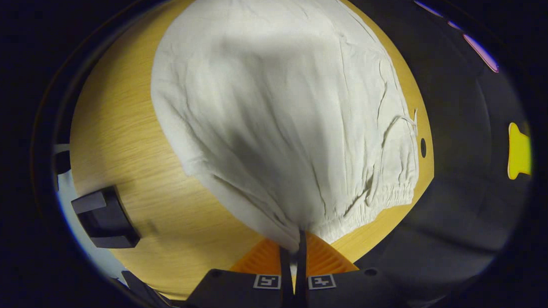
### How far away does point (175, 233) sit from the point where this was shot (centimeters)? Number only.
9.7

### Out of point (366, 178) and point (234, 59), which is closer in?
point (234, 59)

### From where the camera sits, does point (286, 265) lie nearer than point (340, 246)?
Yes

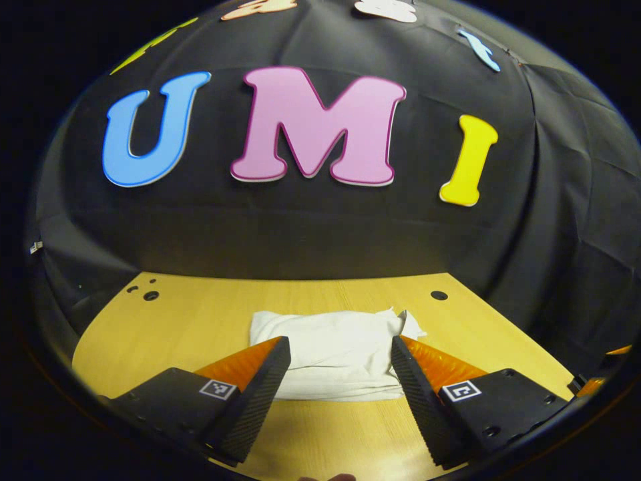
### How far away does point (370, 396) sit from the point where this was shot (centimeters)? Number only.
24.9

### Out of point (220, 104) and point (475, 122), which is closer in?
point (220, 104)

